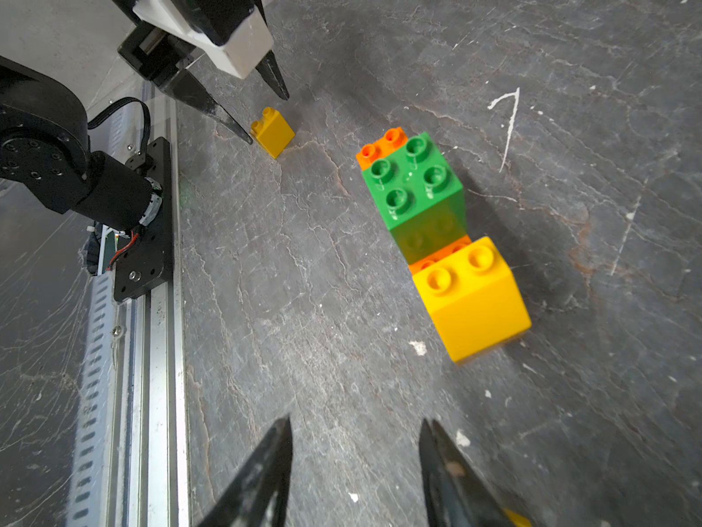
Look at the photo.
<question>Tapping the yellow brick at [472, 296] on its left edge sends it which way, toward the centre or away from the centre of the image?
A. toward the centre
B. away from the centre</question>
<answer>B</answer>
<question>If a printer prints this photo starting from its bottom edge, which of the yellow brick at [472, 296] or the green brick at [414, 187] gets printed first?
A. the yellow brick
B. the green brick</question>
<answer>A</answer>
